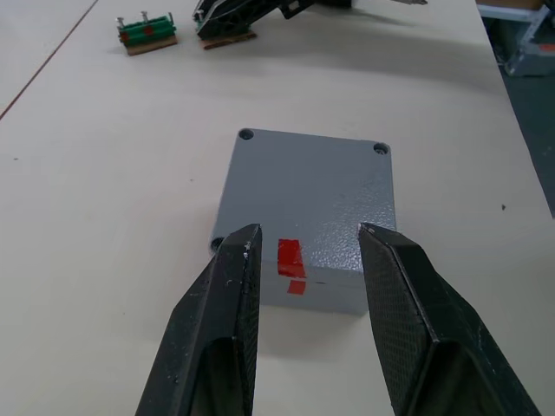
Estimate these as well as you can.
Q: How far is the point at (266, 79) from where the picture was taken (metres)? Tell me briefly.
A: About 0.284m.
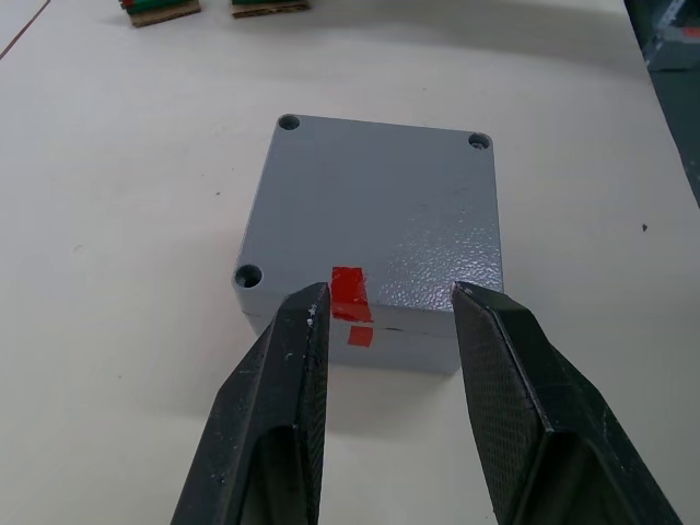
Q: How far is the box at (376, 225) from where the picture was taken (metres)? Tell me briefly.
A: About 0.129m.
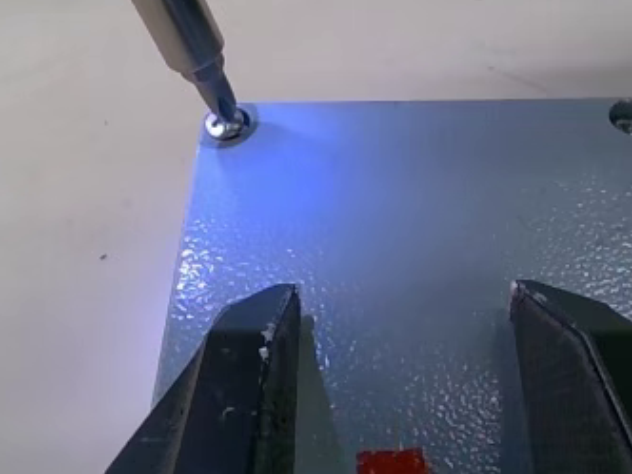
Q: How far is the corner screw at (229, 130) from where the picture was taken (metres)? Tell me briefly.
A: About 0.124m.
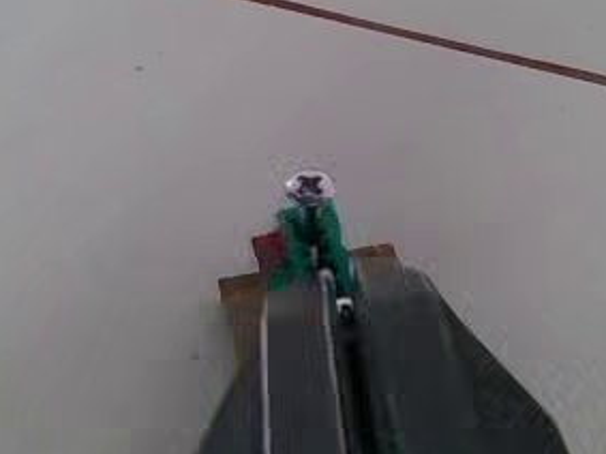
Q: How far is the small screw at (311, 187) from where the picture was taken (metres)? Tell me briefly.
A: About 0.105m.
